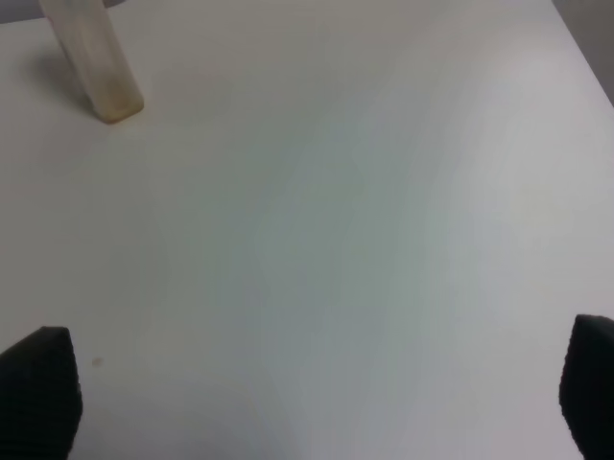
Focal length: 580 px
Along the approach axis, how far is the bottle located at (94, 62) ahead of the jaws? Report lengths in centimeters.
38.2 cm or so.
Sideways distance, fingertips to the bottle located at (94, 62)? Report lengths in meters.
I'd say 0.170 m to the left.
